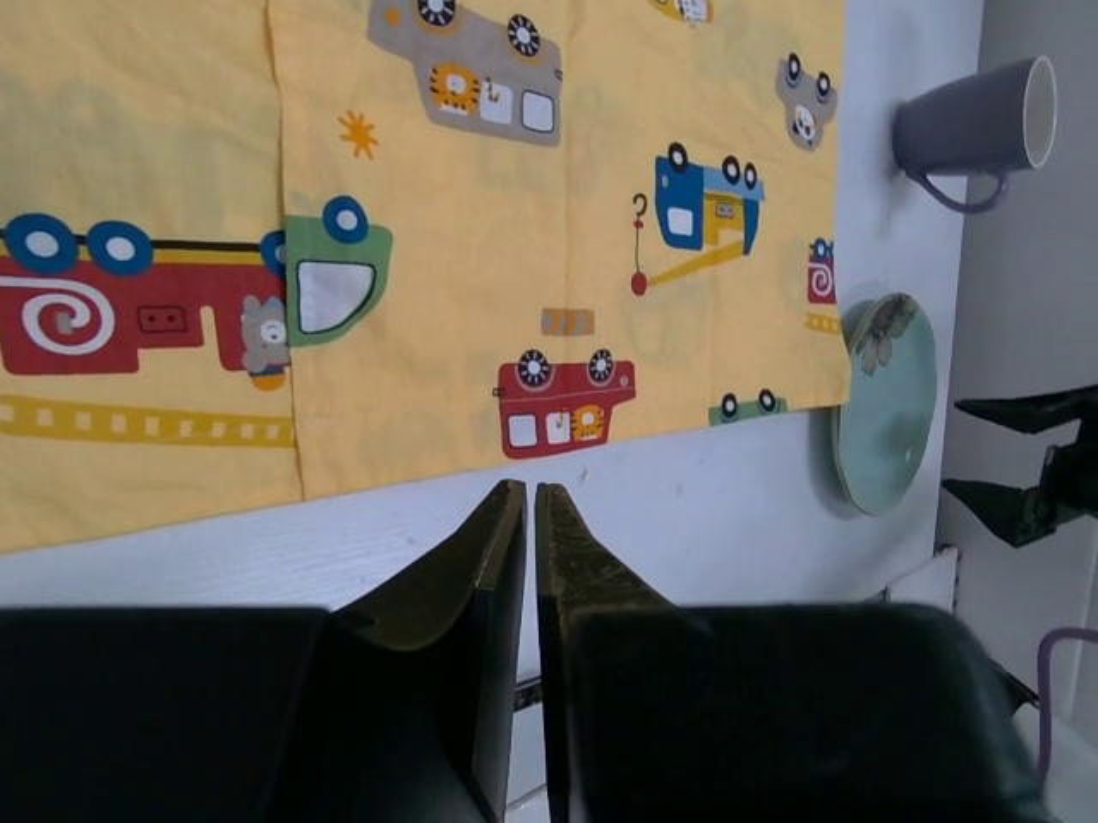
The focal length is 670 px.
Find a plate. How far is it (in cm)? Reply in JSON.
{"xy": [882, 429], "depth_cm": 62.8}
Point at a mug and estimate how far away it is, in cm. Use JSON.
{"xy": [982, 124], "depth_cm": 52.2}
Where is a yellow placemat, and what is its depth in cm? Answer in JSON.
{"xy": [555, 213], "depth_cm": 34.4}
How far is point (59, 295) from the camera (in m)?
0.216
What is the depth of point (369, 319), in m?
0.285
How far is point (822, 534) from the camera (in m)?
0.584
